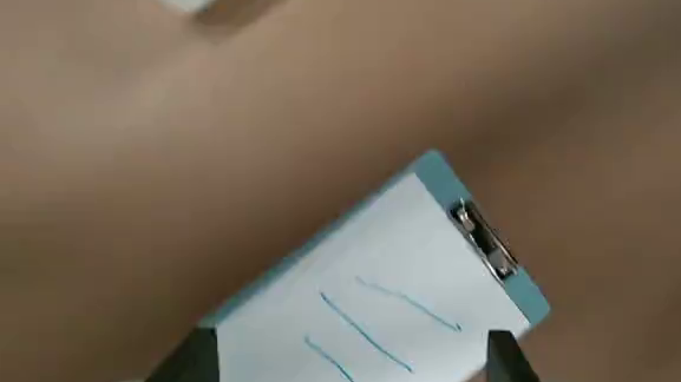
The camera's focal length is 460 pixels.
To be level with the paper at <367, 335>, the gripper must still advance 306 mm.
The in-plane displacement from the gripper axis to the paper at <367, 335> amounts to 10 mm to the left and 143 mm down.
